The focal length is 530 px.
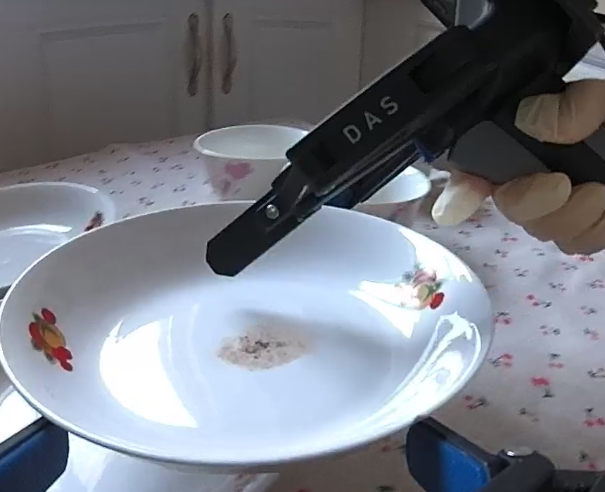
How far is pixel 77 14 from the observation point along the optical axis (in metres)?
0.686

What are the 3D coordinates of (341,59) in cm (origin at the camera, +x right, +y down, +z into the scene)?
(8.9, -39.5, 106.2)

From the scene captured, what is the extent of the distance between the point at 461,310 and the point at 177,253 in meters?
0.121

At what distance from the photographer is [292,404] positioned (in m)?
0.161

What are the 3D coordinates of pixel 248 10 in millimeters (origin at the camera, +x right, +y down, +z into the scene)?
(-86, -425, 873)

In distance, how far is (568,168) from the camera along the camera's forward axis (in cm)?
19.7

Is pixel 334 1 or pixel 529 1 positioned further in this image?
pixel 334 1

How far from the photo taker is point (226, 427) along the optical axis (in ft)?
0.493

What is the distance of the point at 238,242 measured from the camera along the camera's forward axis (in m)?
0.200

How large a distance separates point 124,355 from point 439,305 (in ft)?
0.376

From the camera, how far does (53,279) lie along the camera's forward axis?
184 mm

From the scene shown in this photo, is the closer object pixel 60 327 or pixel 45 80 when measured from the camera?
pixel 60 327

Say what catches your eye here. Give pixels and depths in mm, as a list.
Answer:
- white fruit-print plate (245,336): 190 mm

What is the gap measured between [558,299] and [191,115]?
2.341 ft

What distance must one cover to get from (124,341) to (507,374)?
0.668 feet

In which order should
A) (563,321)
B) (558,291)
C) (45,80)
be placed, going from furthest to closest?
(45,80) → (558,291) → (563,321)

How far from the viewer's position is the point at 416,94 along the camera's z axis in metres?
0.165

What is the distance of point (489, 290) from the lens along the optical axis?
1.159 feet
